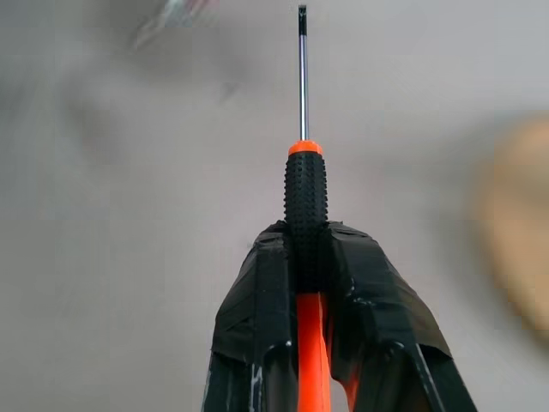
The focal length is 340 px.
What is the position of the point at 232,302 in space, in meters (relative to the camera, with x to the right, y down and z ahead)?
(-0.007, 0.019, 0.067)

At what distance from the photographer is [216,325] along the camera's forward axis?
6.4cm

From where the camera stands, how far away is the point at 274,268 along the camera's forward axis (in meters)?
0.07

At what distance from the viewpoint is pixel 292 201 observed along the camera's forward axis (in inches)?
3.76

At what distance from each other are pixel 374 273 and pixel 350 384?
2.2cm

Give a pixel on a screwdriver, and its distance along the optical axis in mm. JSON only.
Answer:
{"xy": [304, 223], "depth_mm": 92}

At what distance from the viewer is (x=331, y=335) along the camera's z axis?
68 millimetres

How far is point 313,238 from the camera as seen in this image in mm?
90

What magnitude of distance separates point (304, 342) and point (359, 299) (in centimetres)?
2.7

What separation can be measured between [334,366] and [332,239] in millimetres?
26

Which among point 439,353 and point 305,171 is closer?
point 439,353

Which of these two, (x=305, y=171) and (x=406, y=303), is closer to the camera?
(x=406, y=303)

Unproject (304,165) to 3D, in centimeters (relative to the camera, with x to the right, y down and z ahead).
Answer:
(1.0, -1.2, 9.7)

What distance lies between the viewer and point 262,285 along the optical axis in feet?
0.21

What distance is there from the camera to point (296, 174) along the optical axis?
9.7 centimetres

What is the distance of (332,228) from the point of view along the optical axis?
8.6 centimetres

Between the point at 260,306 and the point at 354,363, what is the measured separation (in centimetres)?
2.0
